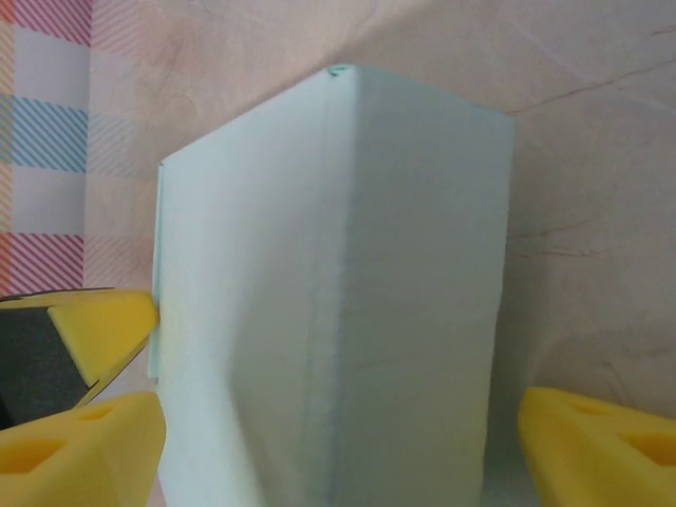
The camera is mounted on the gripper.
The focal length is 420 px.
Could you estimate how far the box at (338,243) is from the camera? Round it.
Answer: 6 cm.
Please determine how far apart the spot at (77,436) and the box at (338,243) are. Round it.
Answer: 6 cm.
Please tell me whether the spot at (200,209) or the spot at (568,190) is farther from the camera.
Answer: The spot at (200,209).
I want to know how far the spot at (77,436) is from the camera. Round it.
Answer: 7 cm.
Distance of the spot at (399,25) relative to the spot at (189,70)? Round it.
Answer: 18 cm.
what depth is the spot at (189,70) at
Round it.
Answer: 26 cm.
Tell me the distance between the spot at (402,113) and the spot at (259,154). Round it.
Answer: 4 cm.
